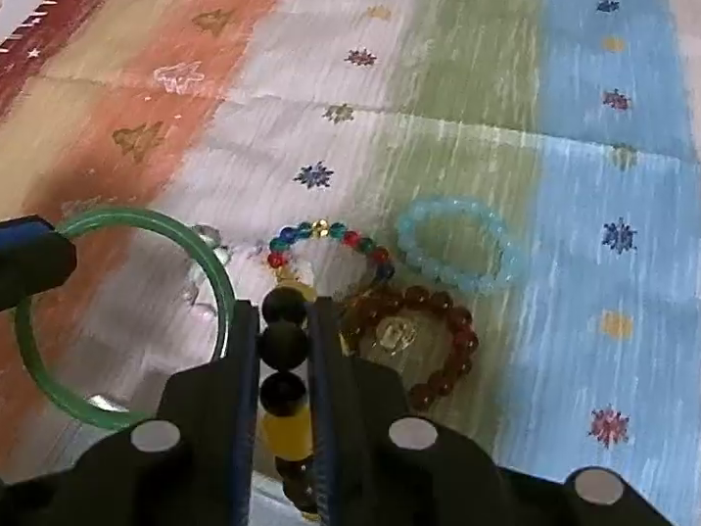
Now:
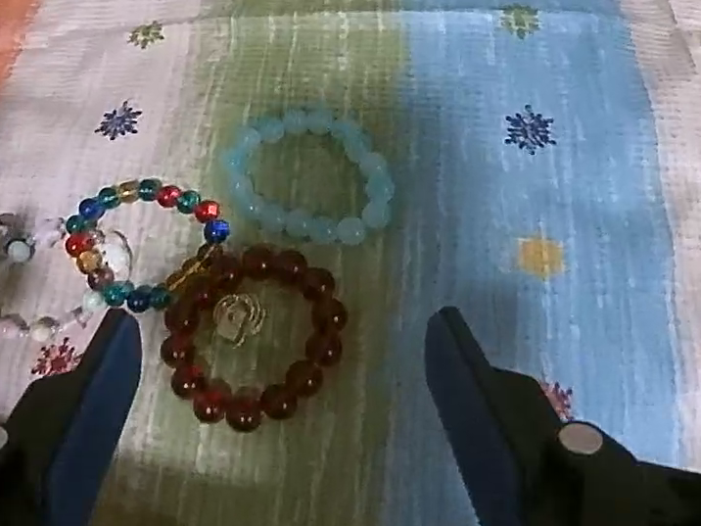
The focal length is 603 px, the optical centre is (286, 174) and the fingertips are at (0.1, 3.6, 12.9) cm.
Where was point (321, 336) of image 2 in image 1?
[457, 355]
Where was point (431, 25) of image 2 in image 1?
[559, 150]
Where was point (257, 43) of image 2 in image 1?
[428, 139]
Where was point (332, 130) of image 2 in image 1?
[480, 215]
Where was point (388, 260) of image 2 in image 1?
[510, 311]
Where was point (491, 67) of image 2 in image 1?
[598, 188]
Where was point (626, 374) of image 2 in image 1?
[667, 417]
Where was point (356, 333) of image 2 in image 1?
[481, 359]
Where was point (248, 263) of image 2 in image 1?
[409, 297]
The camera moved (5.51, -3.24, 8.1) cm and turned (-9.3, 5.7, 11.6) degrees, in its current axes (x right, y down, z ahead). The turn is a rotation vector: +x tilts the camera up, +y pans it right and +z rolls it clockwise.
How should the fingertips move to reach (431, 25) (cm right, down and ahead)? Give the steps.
Match in image 1: (559, 150)
Lens distortion: too large to triangulate
Depth by eye ≈ 27.9 cm
Right of the camera ≈ 7.0 cm
Down from the camera ≈ -7.2 cm
From the fingertips = (right, down, depth) - fingertips = (7.0, -7.2, 27.9) - (0.1, 3.6, 12.9) = (6.9, -10.8, 15.0) cm
Between the fingers? no
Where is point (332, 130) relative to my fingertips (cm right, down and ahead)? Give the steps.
Match in image 1: (480, 215)
Lens distortion: too large to triangulate
Depth by eye ≈ 26.1 cm
Right of the camera = (x - centre x) × depth / focal length = (332 - 286) × 26.1 / 603 = 2.0 cm
Down from the camera = (y - centre y) × depth / focal length = (130 - 174) × 26.1 / 603 = -1.9 cm
From the fingertips = (right, down, depth) - fingertips = (2.0, -1.9, 26.1) - (0.1, 3.6, 12.9) = (1.9, -5.5, 13.2) cm
Between the fingers? no
